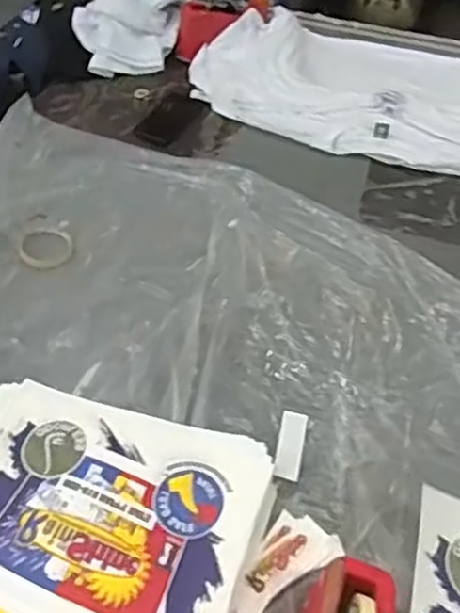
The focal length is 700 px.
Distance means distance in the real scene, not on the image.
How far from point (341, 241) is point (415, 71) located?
1.815 feet

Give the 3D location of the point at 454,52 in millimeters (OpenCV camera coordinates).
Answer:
(516, -583, 1595)

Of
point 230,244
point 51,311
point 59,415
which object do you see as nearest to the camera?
point 59,415

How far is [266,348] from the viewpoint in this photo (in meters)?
0.959

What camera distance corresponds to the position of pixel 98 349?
0.938m

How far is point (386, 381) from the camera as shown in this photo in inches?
36.71

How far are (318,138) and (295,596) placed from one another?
0.831 m

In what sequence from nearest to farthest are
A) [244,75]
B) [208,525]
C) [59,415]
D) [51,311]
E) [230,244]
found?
[208,525] < [59,415] < [51,311] < [230,244] < [244,75]

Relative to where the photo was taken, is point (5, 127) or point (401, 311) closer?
point (401, 311)

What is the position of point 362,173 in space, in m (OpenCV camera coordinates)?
(0.238, -0.239, 1.257)

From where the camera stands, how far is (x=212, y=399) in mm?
898

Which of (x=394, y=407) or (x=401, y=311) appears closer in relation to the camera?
(x=394, y=407)

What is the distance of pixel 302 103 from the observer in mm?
1339

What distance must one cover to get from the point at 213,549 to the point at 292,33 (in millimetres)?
1112

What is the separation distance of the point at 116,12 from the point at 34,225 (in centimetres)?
63.7

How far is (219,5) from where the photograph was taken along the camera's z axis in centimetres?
145.3

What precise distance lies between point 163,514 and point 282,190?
0.596m

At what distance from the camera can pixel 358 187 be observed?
1.230 m

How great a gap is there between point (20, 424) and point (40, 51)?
2.922ft

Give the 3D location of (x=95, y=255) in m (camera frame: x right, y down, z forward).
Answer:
(-0.209, -0.079, 1.079)

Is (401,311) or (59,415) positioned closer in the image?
(59,415)

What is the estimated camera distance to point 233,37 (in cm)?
144.4

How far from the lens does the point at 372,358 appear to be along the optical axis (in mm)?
960
